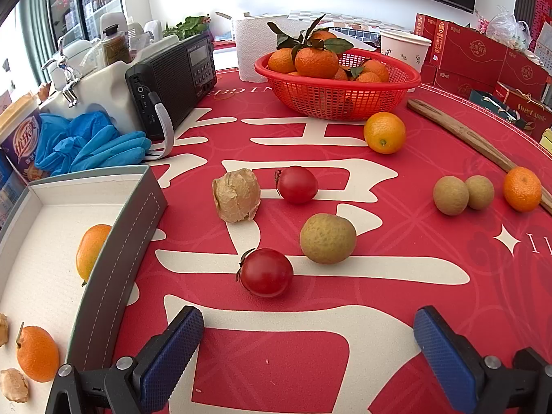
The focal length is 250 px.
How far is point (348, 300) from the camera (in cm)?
11.7
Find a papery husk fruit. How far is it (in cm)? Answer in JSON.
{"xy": [235, 195], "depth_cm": 12.8}
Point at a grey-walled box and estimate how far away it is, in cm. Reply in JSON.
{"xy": [123, 253], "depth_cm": 10.8}
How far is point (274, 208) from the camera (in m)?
0.151
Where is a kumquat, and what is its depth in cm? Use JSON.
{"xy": [384, 132], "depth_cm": 16.3}
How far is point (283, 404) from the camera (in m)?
0.089
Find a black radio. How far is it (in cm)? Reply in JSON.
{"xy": [171, 82], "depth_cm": 18.5}
